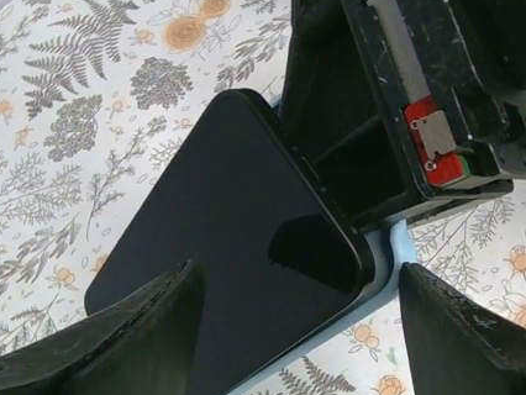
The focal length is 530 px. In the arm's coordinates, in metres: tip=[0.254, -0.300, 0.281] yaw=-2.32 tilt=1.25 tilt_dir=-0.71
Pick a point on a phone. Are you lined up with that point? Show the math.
Phone: pixel (238, 214)
Where the gripper would land if lowered vertically: (293, 274)
Gap right in the picture ≈ -0.016 m
Gap up in the picture ≈ 0.019 m
Picture right, in the arm's axes = (cos(yaw), sin(yaw)) = (cos(-2.32), sin(-2.32)) = (-0.681, -0.732)
Picture up, in the arm's axes = (-sin(yaw), cos(yaw)) = (0.732, -0.681)
Move = gap right * picture right + gap up * picture up = -0.016 * (-0.681, -0.732) + 0.019 * (0.732, -0.681) = (0.025, -0.001) m
Target = tip + move = (0.254, -0.300) + (0.025, -0.001) = (0.279, -0.301) m
Distance to move = sqrt(0.025^2 + (-0.001)^2) = 0.025 m
Lined up (within 0.02 m)? 0.025 >= 0.02, so no
